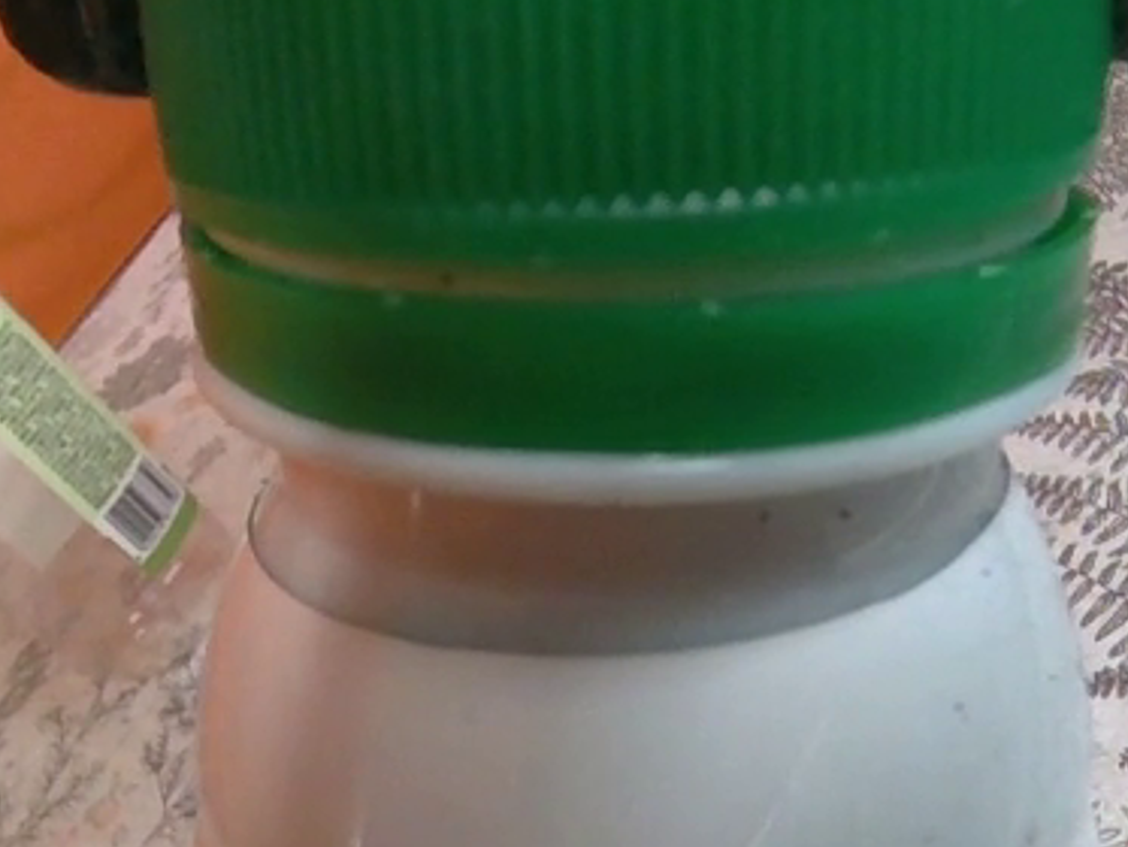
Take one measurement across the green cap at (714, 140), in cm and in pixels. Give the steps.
Physical span ≈ 4.2 cm
Endpoints: (164, 140), (1096, 140)
Span in pixels = 1096 - 164 = 932 px
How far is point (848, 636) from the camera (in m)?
0.054
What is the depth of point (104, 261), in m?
0.697
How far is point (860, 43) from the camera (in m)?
0.045
